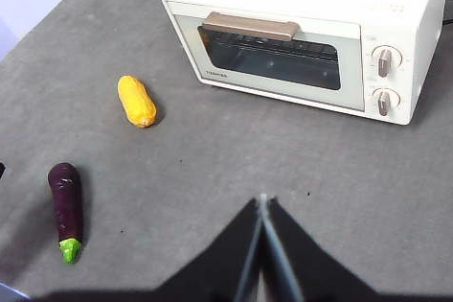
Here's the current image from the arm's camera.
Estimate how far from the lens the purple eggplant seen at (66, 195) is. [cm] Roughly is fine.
64
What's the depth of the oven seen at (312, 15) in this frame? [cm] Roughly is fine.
53
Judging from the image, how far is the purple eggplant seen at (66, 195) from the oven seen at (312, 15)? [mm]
441
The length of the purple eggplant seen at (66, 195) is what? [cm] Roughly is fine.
15
